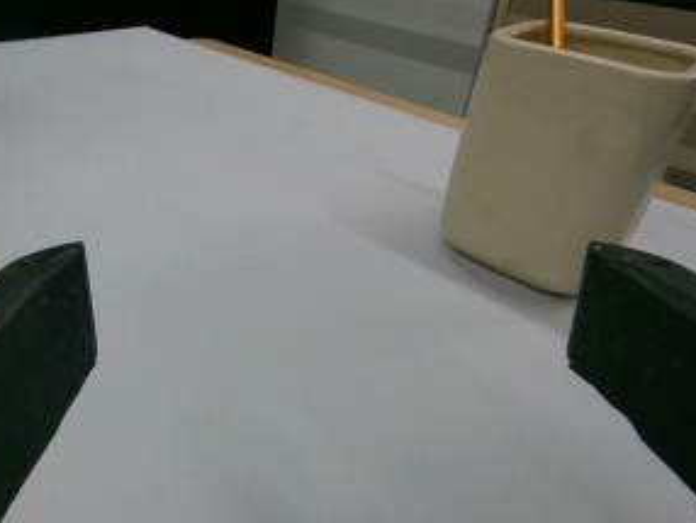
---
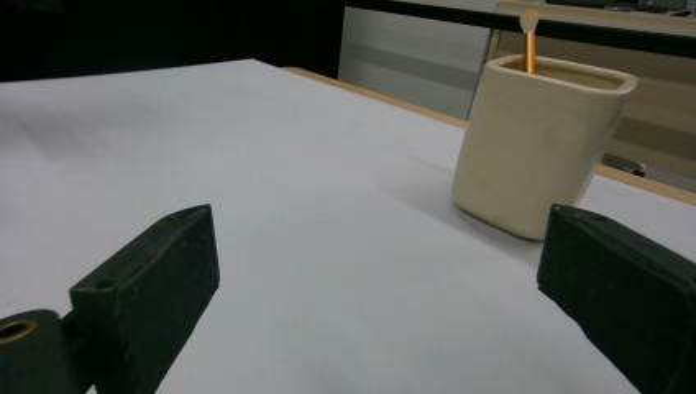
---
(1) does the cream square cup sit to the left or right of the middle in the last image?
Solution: Right
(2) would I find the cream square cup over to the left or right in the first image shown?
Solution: Right
